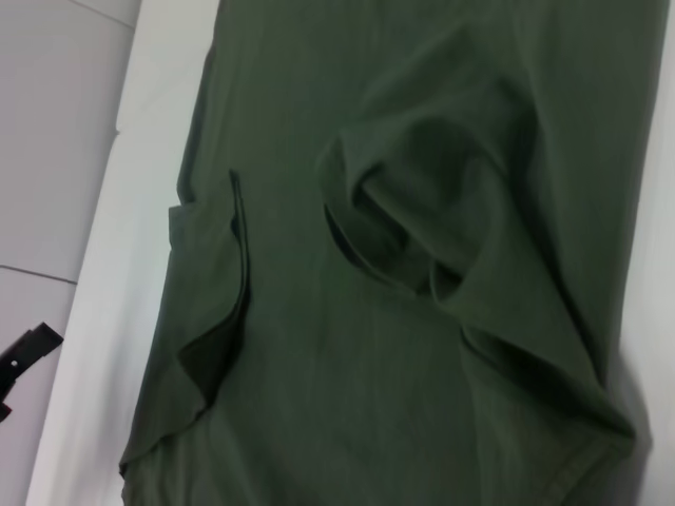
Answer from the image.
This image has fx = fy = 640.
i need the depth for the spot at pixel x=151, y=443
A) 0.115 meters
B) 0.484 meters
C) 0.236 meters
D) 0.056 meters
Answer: B
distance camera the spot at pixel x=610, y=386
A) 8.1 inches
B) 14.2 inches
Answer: A
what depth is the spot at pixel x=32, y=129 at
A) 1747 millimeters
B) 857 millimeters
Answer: B
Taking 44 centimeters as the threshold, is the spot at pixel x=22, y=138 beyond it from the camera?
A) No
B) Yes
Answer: B
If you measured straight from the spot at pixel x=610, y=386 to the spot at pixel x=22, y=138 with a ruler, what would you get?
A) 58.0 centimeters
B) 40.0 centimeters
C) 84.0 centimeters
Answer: C
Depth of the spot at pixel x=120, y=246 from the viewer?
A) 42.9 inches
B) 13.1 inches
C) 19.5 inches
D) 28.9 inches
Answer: D
